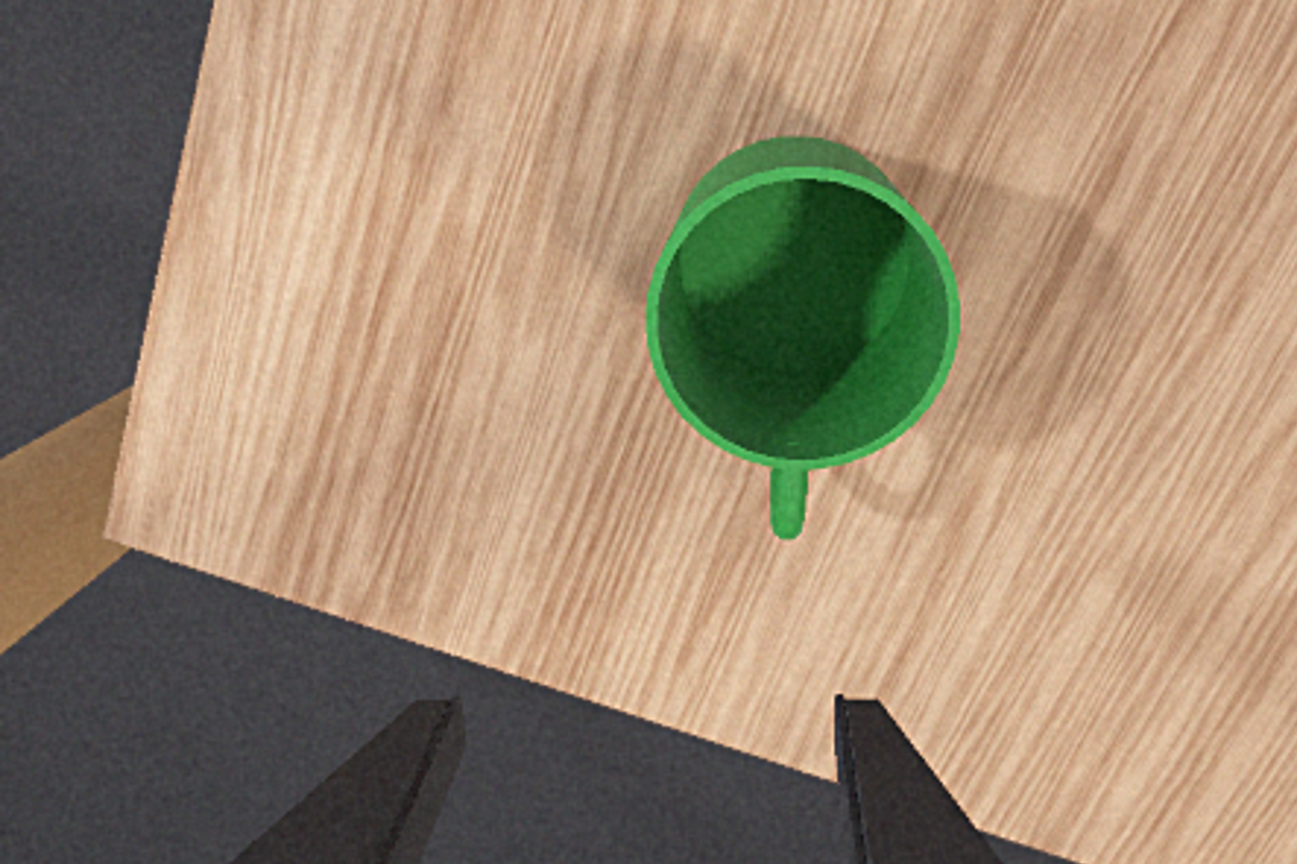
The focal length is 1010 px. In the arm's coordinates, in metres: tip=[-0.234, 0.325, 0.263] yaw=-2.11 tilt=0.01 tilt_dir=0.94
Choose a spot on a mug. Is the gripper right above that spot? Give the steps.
Mug: pixel (800, 311)
Going straight down, the gripper lands at: (708, 365)
Offset right in the image ≈ 0.032 m
Offset up in the image ≈ 0.020 m
Image right, in the arm's axes = (cos(yaw), sin(yaw)) = (cos(-2.11), sin(-2.11)) = (-0.513, -0.858)
Image up, in the arm's axes = (-sin(yaw), cos(yaw)) = (0.858, -0.513)
Move = offset right · image right + offset up · image up = 0.032 · (-0.513, -0.858) + 0.020 · (0.858, -0.513) = (0.001, -0.038) m
New position = tip + move = (-0.234, 0.325) + (0.001, -0.038) = (-0.233, 0.287) m
Distance to move = √(0.001² + (-0.038)²) = 0.038 m
Lined up (within 0.02 m)? 0.038 ≥ 0.02, so no
